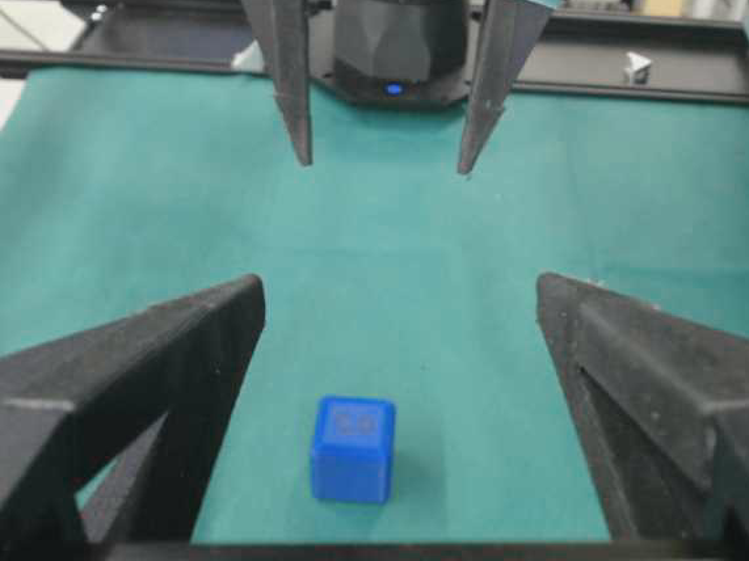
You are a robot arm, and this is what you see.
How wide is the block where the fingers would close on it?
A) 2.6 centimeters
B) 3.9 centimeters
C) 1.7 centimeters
B
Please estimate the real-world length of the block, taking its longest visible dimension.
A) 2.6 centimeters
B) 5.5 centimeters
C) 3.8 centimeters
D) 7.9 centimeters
B
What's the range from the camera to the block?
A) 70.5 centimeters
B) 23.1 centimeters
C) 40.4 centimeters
C
